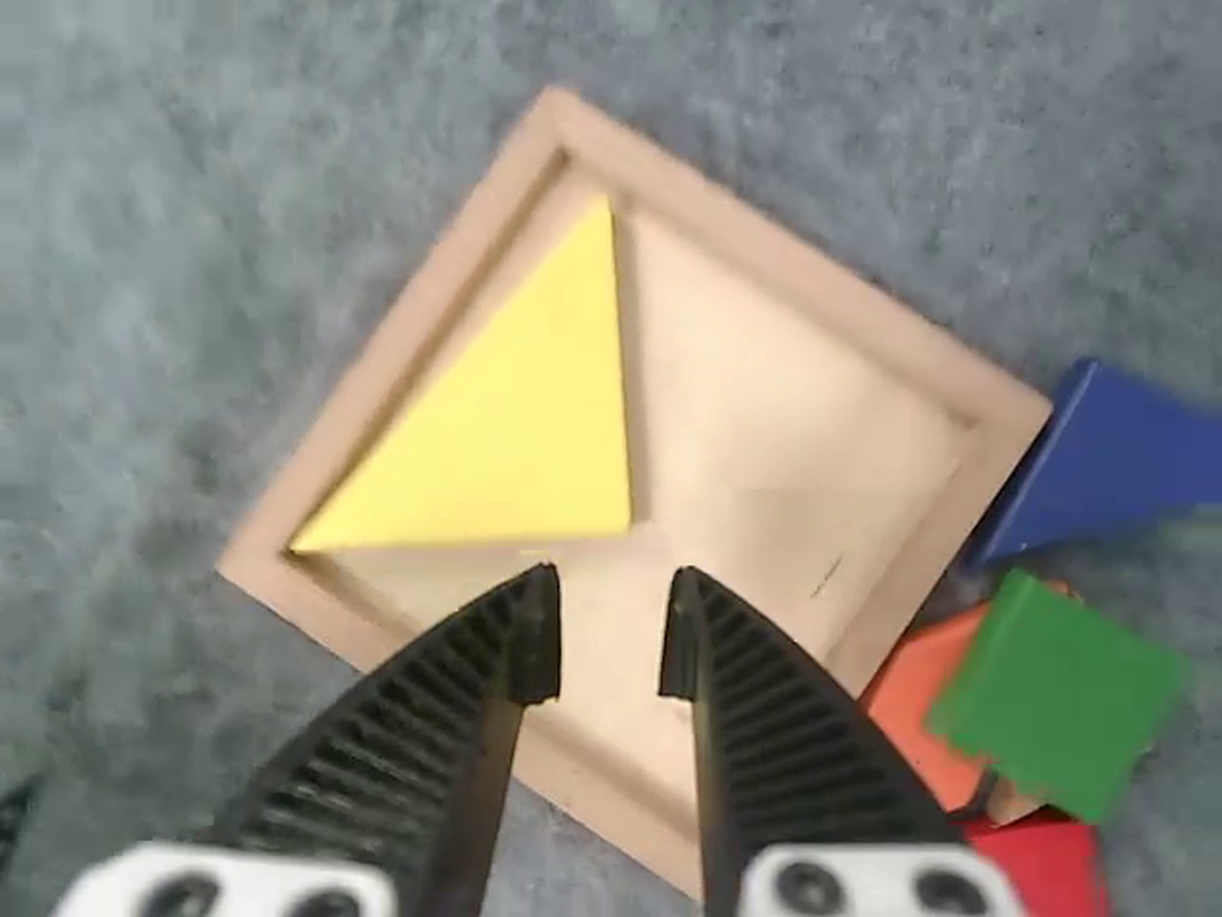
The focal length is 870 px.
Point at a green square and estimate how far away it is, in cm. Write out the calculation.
Position in the image: (1058, 696)
Endpoints: (1011, 777), (1103, 617)
Span in pixels = √((1103 − 1011)² + (777 − 617)²) = 185 px
Actual span ≈ 3.5 cm
Depth = focal length × actual span ÷ span in pixels = 870 × 3.5 ÷ 185 = 16.5 cm
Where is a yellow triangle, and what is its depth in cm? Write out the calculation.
Position in the image: (510, 449)
Endpoints: (447, 373), (621, 531)
Span in pixels = √((621 − 447)² + (531 − 373)²) = 235 px
Actual span ≈ 5.2 cm
Depth = focal length × actual span ÷ span in pixels = 870 × 5.2 ÷ 235 = 19.3 cm
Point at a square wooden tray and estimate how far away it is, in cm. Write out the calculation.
Position in the image: (821, 444)
Endpoints: (386, 318), (883, 658)
Span in pixels = √((883 − 386)² + (658 − 318)²) = 602 px
Actual span ≈ 12.6 cm
Depth = focal length × actual span ÷ span in pixels = 870 × 12.6 ÷ 602 = 18.2 cm
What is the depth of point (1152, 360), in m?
0.180
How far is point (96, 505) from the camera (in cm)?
20.3
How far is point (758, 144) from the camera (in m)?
0.186
